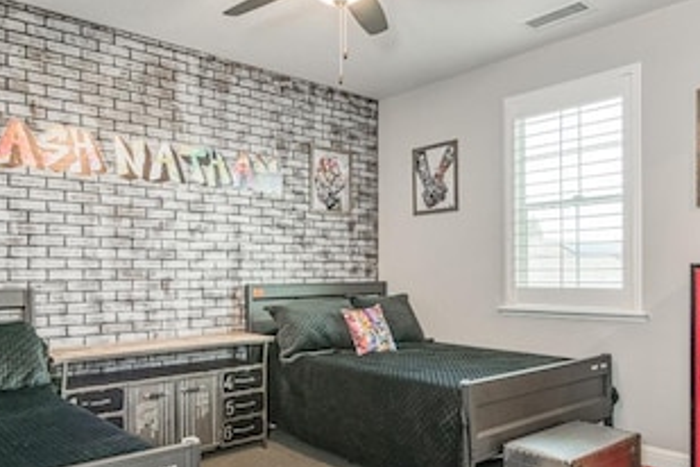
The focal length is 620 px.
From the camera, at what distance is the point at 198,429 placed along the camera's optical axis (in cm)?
371

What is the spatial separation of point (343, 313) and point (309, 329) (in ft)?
0.88

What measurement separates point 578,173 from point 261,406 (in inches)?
102

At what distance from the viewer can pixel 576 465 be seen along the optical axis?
2678 mm

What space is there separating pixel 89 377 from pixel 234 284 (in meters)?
1.27

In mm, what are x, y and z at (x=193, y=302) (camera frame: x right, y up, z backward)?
(-1099, -496, -4247)

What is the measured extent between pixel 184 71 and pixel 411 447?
2887 mm

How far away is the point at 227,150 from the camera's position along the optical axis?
177 inches

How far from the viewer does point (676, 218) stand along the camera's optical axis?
3688mm

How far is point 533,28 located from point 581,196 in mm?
1097

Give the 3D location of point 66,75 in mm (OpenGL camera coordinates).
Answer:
(-1706, 927, -3749)

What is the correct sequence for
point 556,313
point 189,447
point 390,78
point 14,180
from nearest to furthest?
point 189,447
point 14,180
point 556,313
point 390,78

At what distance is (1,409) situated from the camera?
2447mm

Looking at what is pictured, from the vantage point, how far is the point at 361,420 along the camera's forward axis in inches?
134

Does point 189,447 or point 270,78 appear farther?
point 270,78

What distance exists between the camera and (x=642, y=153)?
12.6ft

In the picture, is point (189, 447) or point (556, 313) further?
point (556, 313)

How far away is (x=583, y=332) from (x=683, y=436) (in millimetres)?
828

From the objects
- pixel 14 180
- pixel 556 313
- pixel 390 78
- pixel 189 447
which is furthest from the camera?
pixel 390 78

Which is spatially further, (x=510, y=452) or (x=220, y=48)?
(x=220, y=48)

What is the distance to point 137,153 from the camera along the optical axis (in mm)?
4009

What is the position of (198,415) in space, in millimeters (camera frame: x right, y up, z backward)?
(-945, -1138, -3698)

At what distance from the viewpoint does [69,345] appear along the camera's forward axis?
3603 mm
